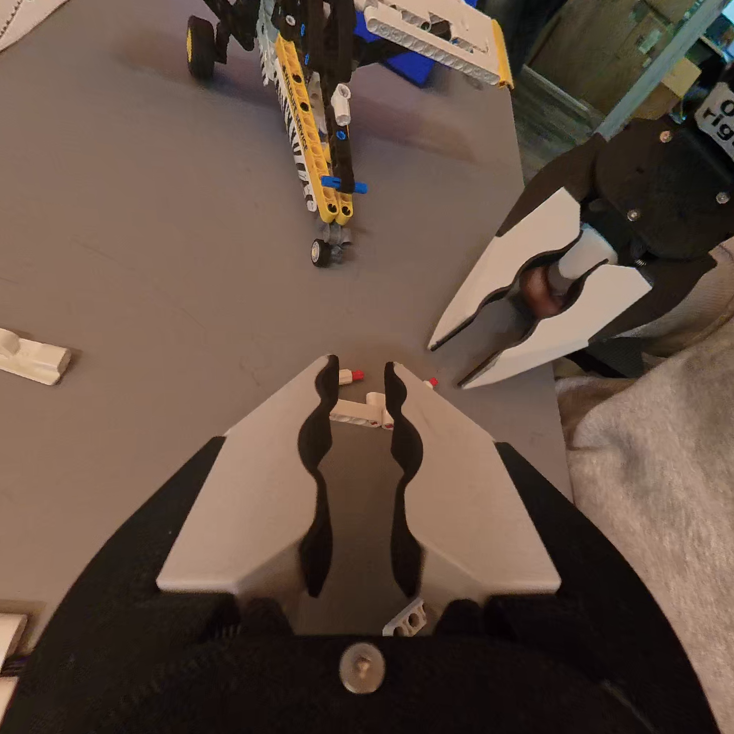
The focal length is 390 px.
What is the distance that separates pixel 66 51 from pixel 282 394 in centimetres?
28.0

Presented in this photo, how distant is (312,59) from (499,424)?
213 mm

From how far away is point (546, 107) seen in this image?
11.413ft

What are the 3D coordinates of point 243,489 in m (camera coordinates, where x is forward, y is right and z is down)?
(0.079, -0.026, 0.026)

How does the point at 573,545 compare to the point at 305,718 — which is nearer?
the point at 305,718

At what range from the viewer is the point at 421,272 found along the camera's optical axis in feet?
0.904

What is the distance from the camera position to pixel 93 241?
0.186 metres

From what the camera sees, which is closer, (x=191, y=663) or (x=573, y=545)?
(x=191, y=663)

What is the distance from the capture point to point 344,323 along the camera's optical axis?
221 mm

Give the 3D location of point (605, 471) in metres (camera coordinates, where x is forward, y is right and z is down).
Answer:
(0.221, 0.140, 0.063)

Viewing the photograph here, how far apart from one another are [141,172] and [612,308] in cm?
25.5

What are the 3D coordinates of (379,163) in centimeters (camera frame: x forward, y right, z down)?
(33.1, 1.1, -16.1)

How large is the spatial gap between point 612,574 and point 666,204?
0.667 ft

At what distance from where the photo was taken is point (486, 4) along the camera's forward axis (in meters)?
1.759

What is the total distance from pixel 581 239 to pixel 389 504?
0.179 metres

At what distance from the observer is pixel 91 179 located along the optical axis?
0.205 metres

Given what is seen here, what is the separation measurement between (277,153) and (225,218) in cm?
8.5

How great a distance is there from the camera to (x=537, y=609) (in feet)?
0.188

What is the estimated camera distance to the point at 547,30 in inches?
144.24

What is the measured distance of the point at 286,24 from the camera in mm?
215
